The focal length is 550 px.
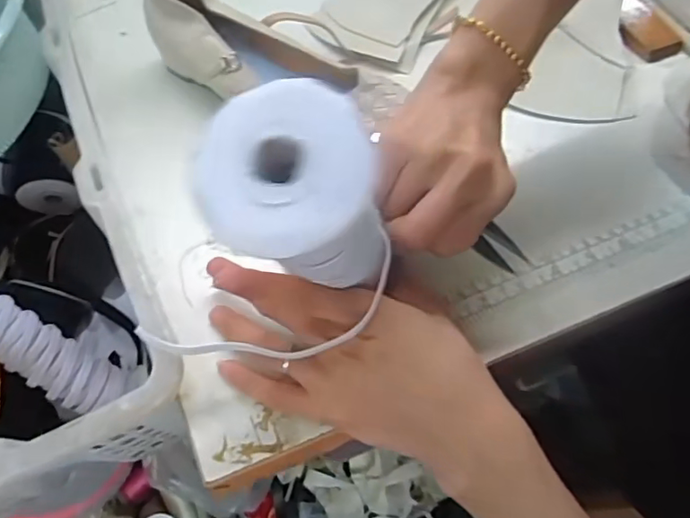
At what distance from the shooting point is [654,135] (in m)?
0.425

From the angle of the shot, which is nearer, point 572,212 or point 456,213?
point 456,213

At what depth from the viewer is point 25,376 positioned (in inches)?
14.25

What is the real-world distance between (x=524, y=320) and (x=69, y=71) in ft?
1.188

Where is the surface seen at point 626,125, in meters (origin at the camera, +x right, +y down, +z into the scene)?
(0.198, -0.098, 0.427)

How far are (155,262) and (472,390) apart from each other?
192 mm

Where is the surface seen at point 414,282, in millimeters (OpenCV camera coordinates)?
(38, 12, 336)

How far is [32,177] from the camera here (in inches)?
18.46

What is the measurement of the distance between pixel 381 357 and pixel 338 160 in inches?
4.86

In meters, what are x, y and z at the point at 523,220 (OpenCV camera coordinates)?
(0.110, -0.026, 0.374)

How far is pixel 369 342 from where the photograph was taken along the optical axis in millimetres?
279

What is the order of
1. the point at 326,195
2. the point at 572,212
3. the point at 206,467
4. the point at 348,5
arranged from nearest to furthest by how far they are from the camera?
1. the point at 326,195
2. the point at 206,467
3. the point at 572,212
4. the point at 348,5

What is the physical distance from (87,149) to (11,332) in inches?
5.31

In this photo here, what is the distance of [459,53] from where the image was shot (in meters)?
0.311

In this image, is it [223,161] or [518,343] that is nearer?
[223,161]

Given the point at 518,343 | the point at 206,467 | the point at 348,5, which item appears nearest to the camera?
the point at 206,467

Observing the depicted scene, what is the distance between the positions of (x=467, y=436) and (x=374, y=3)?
39.5cm

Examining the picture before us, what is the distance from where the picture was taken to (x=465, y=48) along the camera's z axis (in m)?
0.309

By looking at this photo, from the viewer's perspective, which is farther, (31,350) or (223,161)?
(31,350)

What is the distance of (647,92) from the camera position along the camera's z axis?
445mm

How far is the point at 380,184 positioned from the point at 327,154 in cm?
11.4

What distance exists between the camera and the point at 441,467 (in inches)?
11.17

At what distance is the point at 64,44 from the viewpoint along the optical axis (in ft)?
1.303
